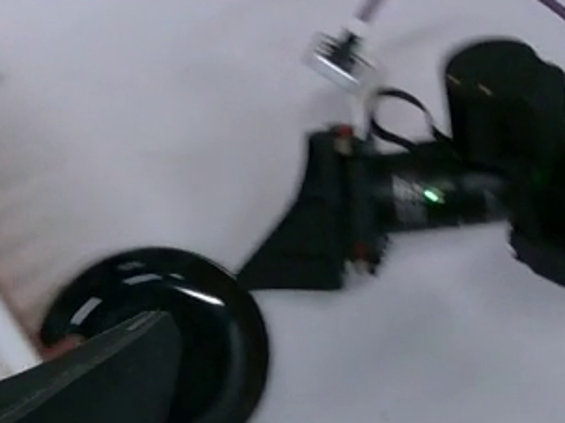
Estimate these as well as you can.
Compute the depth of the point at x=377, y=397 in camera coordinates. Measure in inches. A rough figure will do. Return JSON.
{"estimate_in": 21}
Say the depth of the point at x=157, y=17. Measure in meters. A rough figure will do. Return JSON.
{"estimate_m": 0.61}
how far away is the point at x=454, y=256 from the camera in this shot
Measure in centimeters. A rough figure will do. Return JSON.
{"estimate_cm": 58}
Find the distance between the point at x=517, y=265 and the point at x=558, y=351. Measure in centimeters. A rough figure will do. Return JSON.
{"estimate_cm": 8}
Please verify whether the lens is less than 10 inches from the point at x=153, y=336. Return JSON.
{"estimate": true}
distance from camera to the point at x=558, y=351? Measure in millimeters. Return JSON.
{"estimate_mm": 569}
